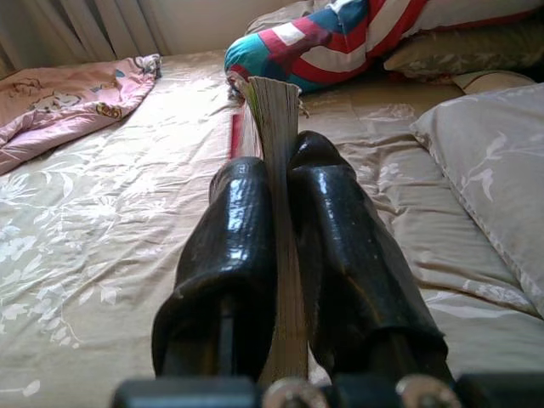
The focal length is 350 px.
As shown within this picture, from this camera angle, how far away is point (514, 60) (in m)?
0.89

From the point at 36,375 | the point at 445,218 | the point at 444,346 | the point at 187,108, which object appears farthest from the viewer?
the point at 187,108

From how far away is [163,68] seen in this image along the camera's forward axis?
137.5cm

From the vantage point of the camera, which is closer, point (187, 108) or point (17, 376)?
point (17, 376)

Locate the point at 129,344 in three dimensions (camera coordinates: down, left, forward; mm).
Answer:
(204, 196, 481)

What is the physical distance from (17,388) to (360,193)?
571 millimetres

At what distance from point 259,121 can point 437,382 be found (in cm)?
7.5

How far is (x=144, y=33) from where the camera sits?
4.802 ft

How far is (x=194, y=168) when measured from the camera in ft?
2.66

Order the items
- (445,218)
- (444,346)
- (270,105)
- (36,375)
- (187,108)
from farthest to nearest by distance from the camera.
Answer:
(187,108) → (445,218) → (36,375) → (270,105) → (444,346)

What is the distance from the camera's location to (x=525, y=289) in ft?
1.42

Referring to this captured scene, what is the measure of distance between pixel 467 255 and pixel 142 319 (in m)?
0.51

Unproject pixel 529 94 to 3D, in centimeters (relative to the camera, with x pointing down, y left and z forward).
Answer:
(-20.7, -51.1, 65.4)

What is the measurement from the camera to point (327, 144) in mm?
97

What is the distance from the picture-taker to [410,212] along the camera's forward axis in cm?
61.3

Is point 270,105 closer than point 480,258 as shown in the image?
Yes

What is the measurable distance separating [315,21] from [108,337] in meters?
0.91

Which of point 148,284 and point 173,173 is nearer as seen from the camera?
point 148,284

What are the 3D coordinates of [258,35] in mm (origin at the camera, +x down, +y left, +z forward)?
(-478, 26, 975)

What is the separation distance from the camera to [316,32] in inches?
36.38

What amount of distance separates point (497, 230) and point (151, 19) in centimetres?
149.8

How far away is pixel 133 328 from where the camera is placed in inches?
19.62

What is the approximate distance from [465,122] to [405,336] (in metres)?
0.69
